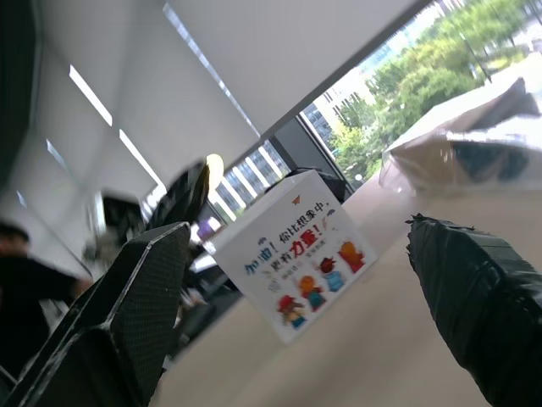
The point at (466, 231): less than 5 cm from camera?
no
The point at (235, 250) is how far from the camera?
37.9 cm
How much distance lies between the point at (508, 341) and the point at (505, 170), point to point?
38.0 cm
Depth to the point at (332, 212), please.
40.6 cm
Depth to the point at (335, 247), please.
40.1 cm
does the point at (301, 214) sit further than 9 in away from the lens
yes
